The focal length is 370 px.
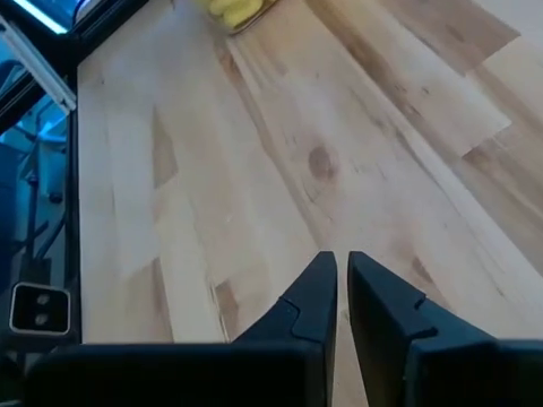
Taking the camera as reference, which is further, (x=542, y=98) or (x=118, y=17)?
(x=118, y=17)

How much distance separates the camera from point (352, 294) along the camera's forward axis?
0.094 m

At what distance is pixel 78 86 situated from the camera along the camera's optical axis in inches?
22.24

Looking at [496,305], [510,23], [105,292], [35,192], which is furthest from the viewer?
[35,192]

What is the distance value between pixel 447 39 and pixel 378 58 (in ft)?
0.166

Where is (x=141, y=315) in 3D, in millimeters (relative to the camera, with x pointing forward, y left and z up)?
(301, 101, -89)

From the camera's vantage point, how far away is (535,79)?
0.661 ft

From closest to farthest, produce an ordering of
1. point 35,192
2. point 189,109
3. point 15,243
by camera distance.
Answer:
1. point 189,109
2. point 15,243
3. point 35,192

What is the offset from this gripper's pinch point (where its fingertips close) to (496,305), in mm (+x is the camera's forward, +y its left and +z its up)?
(62, -88, -32)

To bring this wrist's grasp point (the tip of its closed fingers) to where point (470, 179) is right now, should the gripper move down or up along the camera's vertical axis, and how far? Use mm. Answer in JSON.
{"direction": "up", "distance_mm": 33}

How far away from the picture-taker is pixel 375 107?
25.8cm

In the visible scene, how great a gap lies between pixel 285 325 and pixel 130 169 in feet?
1.211

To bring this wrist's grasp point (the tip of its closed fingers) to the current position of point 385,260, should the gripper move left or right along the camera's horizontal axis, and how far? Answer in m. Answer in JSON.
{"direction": "right", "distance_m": 0.045}

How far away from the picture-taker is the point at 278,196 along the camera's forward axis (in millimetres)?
273

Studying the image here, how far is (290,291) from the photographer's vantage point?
78 mm

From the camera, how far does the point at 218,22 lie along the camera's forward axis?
1.277 feet

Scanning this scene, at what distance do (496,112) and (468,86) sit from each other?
0.028 meters

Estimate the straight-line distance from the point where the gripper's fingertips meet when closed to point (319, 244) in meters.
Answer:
0.131

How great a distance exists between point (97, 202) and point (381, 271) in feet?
1.245

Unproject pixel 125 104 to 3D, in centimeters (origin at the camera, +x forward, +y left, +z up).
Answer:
(46.4, 17.6, 12.0)

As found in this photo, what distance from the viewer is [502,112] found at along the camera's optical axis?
205mm

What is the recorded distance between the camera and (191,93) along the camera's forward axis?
0.394 meters

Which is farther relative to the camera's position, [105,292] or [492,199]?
[105,292]

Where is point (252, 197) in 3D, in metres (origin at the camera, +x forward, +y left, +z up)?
(0.287, 0.014, 0.005)

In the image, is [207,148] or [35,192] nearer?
[207,148]

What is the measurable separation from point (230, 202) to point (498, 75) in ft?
0.685
